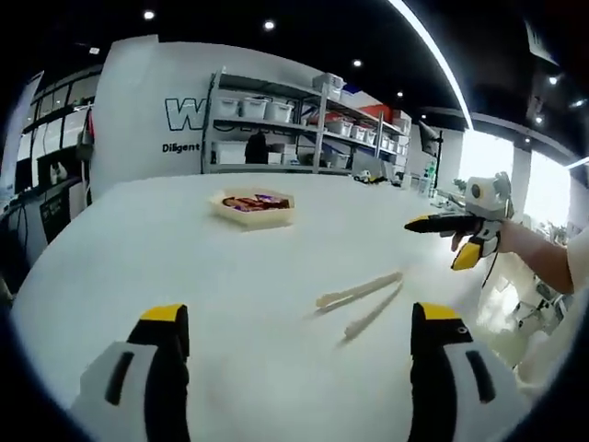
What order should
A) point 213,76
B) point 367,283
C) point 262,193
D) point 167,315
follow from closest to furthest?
point 167,315, point 367,283, point 262,193, point 213,76

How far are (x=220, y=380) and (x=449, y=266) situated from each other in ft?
1.382

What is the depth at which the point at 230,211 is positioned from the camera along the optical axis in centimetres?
38.9

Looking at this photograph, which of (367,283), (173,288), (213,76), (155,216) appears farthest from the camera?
(213,76)

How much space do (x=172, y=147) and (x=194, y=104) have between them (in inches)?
25.42

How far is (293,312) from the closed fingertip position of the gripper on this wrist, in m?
0.082

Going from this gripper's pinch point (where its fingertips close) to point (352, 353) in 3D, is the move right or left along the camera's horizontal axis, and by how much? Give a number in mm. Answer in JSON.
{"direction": "right", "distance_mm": 53}

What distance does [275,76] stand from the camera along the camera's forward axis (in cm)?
236.8

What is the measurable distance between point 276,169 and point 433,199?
195.1cm

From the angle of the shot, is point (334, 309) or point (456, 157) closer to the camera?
point (334, 309)

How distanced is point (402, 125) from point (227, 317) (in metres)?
5.220

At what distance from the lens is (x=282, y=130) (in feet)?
8.673

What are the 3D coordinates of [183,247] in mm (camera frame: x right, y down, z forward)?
(-190, 42, 281)

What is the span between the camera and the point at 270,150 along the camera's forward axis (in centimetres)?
261.0

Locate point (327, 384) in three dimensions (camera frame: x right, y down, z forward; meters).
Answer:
(0.023, 0.130, 0.113)

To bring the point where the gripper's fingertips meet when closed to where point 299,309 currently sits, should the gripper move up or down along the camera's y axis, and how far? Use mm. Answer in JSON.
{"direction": "down", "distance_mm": 45}

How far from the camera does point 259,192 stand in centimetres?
54.8

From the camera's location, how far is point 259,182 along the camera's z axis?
878mm

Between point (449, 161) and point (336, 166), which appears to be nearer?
point (336, 166)

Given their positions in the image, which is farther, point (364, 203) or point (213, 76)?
point (213, 76)

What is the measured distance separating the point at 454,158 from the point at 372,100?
2.726 meters

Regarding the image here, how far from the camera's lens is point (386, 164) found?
281.0cm

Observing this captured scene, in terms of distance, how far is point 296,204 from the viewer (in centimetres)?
59.1

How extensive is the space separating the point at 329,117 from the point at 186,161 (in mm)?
2444

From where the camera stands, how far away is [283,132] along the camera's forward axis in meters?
2.719

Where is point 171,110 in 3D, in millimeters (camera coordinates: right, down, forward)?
(-1630, -1440, 1800)

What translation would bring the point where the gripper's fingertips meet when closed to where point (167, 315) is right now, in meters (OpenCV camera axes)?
(-0.066, -0.001, -0.048)
